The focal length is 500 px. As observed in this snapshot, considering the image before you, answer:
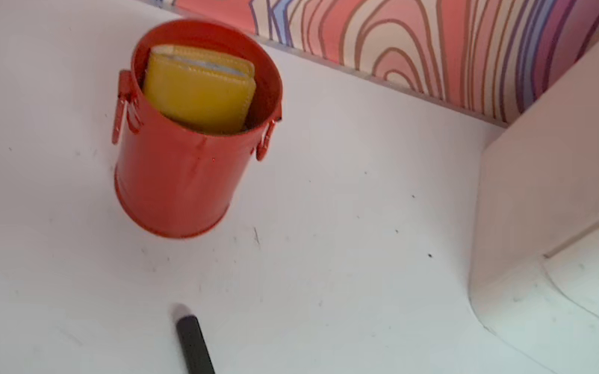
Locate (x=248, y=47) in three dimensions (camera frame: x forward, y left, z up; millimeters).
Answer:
(321, 34, 85)

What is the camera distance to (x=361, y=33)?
0.526 m

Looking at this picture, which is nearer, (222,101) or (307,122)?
(222,101)

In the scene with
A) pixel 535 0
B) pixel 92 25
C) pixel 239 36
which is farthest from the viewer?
pixel 535 0

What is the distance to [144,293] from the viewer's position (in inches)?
12.70

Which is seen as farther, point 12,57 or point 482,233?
point 482,233

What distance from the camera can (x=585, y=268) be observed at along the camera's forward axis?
1.138 feet

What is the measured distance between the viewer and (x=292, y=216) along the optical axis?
40.4cm

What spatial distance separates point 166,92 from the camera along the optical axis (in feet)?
1.003

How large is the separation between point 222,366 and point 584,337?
0.777ft

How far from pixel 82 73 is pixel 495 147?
0.379m

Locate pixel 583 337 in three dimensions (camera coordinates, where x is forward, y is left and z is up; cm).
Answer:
(38.3, -17.7, -8.9)

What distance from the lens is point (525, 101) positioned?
1.911 feet

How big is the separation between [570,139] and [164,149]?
29.0cm

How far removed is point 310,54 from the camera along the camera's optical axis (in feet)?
1.780

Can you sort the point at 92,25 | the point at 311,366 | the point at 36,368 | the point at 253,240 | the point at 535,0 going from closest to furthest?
1. the point at 36,368
2. the point at 311,366
3. the point at 253,240
4. the point at 92,25
5. the point at 535,0

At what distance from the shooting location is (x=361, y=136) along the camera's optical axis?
481 mm

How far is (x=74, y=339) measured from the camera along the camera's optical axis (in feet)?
0.953

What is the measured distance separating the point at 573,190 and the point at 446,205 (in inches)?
4.60

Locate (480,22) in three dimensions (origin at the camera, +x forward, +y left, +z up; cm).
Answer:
(51.7, -16.6, 15.0)

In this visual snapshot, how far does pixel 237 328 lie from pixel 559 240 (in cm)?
20.9

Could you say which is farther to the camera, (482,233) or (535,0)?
(535,0)

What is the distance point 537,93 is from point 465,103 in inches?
2.59
